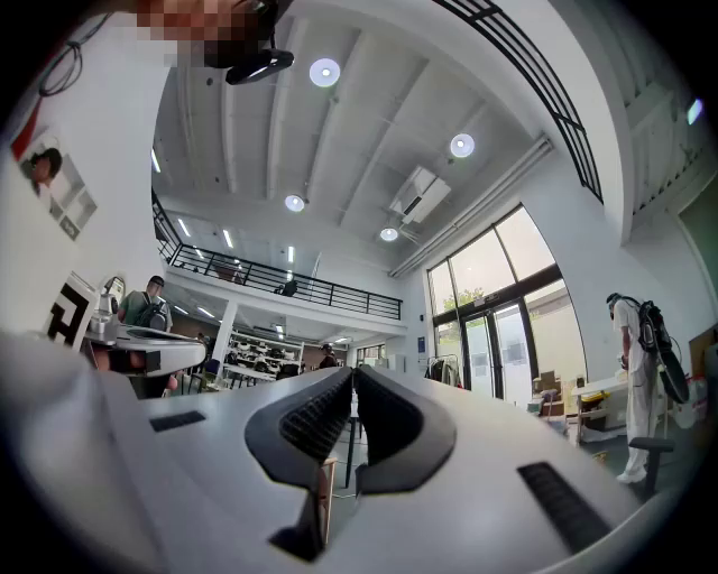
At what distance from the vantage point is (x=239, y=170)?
467.2 cm

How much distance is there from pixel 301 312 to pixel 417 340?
155.01 inches

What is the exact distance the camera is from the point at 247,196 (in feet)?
18.468

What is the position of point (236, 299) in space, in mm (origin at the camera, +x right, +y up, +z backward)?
(-3570, -468, -4290)

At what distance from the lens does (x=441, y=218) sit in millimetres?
5237

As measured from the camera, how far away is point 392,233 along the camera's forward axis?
17.521 feet

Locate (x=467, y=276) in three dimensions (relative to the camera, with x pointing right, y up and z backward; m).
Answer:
(3.238, 0.226, -4.485)

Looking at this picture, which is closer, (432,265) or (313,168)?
(313,168)

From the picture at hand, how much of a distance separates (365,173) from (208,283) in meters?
5.823

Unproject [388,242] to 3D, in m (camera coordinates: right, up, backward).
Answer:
(1.338, 1.811, -7.182)

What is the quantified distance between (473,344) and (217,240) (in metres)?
11.782

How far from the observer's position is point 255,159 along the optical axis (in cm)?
438.2

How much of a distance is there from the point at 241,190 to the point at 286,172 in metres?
2.171

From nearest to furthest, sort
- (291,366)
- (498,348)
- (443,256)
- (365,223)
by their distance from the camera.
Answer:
(291,366), (498,348), (443,256), (365,223)

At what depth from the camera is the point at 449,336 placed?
459.3 centimetres

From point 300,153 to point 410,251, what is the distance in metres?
5.375

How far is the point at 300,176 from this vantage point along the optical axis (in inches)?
199.69

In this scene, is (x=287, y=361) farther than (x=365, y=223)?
No

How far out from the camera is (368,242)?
7371 millimetres

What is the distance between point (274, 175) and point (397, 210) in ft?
14.341

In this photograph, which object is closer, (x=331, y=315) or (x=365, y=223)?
(x=331, y=315)

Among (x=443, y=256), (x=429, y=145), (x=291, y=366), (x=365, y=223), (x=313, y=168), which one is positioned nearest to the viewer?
(x=291, y=366)

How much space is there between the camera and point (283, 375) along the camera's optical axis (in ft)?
8.352
